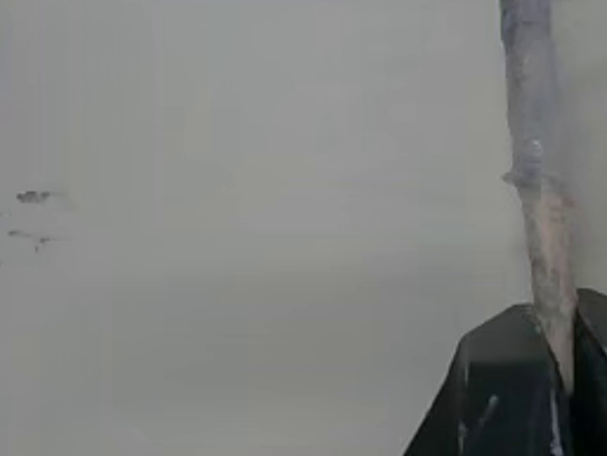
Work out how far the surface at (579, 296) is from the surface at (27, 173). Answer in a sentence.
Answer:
A string stretched from the surface at (579, 296) to the surface at (27, 173) would measure 74 millimeters.
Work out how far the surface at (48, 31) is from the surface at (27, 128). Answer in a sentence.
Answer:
A string stretched from the surface at (48, 31) to the surface at (27, 128) would measure 15 millimeters.
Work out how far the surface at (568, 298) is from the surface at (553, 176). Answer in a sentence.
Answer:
A string stretched from the surface at (568, 298) to the surface at (553, 176) would measure 20 millimeters.
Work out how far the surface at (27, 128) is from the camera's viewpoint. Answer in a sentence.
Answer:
The camera is separated from the surface at (27, 128) by 131 millimeters.
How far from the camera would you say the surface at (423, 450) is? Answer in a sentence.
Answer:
The z-distance from the camera to the surface at (423, 450) is 71 millimeters.
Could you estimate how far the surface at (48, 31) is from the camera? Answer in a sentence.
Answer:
The estimated depth of the surface at (48, 31) from the camera is 137 millimeters.
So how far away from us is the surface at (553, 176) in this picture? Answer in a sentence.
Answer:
The picture puts the surface at (553, 176) at a depth of 105 millimeters.
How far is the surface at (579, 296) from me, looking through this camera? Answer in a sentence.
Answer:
Along the camera's viewing axis, the surface at (579, 296) is 92 millimeters out.
